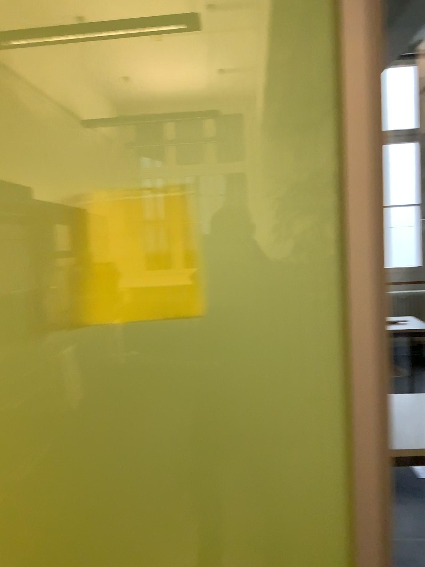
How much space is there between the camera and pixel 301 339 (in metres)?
0.79

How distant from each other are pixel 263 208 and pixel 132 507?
57 cm

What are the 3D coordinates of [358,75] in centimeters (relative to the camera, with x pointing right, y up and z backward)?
(23, 32, -74)

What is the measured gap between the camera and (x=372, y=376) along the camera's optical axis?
76 centimetres

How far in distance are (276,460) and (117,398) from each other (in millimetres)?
296

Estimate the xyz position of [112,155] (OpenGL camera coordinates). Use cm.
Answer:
(-17, 21, -79)

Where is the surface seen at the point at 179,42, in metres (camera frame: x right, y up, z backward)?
(-0.05, 0.38, -0.77)

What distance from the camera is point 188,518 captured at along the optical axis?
0.83m

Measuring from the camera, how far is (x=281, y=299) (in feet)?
2.59

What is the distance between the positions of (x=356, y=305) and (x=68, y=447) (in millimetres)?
559

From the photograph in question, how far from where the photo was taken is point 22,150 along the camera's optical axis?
0.80 metres

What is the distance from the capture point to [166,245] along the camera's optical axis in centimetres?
80

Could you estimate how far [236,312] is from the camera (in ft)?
2.61

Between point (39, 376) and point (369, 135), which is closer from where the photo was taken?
point (369, 135)

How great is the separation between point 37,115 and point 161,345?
44cm

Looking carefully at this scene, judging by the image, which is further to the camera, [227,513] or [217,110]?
[227,513]

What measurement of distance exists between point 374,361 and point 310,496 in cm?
26

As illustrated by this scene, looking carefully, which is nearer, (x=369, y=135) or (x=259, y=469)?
(x=369, y=135)

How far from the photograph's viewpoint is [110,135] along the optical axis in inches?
31.1

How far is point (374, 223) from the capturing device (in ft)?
2.43

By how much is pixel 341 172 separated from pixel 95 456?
2.12 ft
